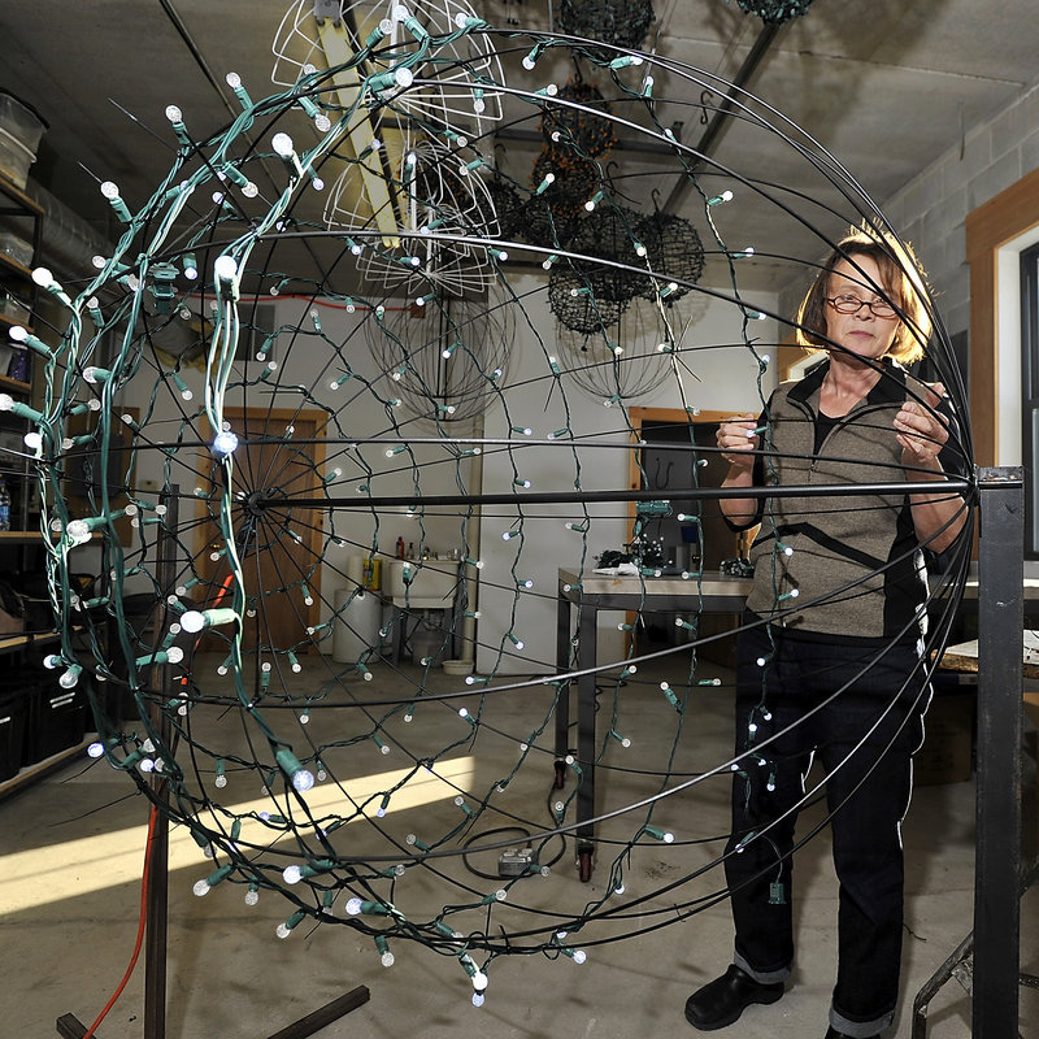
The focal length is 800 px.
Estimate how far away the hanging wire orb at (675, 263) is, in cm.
333.0
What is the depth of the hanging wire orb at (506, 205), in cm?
301.6
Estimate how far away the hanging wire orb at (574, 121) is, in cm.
259.3
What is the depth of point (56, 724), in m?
2.93
